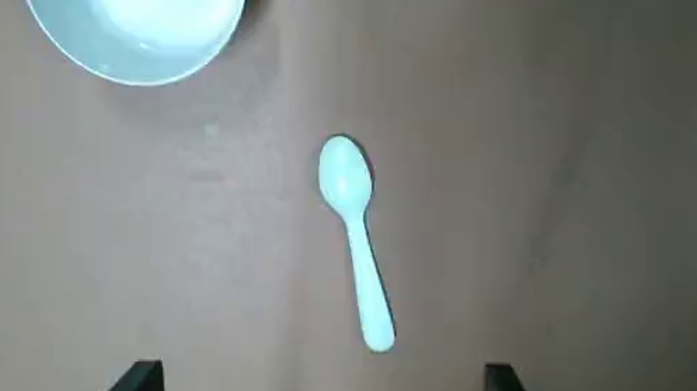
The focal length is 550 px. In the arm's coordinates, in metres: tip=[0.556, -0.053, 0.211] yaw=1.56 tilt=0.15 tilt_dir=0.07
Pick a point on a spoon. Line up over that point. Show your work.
Spoon: at (345, 180)
Where the gripper would land: (343, 187)
Offset right in the picture ≈ 0.001 m
Offset up in the picture ≈ 0.004 m
Picture right, in the arm's axes = (cos(yaw), sin(yaw)) = (cos(1.56), sin(1.56)) = (0.011, 1.000)
Picture up, in the arm's axes = (-sin(yaw), cos(yaw)) = (-1.000, 0.011)
Move = offset right × picture right + offset up × picture up = 0.001 × (0.011, 1.000) + 0.004 × (-1.000, 0.011) = (-0.004, 0.001) m
Target = tip + move = (0.556, -0.053) + (-0.004, 0.001) = (0.552, -0.052) m
Length of the move = √((-0.004)² + 0.001²) = 0.004 m
Lined up already (within 0.02 m)? 0.004 < 0.02, so yes
